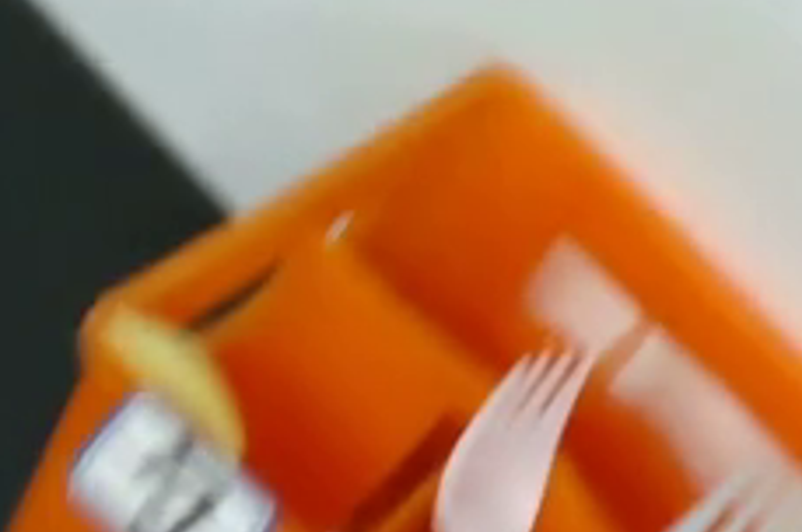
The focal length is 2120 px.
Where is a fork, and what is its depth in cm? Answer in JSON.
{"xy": [506, 453], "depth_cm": 47.4}
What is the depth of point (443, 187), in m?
0.549
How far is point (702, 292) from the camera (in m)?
0.526
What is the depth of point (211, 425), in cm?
42.3
